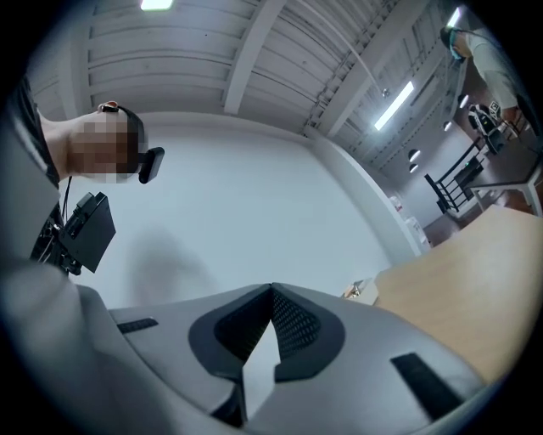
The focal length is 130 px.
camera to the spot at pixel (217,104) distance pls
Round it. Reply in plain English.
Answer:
Looks like 88cm.
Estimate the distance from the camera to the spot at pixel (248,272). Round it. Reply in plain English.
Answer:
The spot at pixel (248,272) sits about 43cm away.
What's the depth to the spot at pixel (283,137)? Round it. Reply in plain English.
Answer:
About 143cm from the camera.
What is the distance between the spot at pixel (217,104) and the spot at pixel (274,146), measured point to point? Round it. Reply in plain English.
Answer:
66cm or so.
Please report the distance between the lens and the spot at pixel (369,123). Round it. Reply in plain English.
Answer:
It's roughly 209cm from the lens.
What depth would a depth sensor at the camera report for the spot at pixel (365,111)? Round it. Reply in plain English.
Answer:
Close to 180cm.
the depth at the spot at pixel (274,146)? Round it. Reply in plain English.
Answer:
The spot at pixel (274,146) sits about 117cm away.
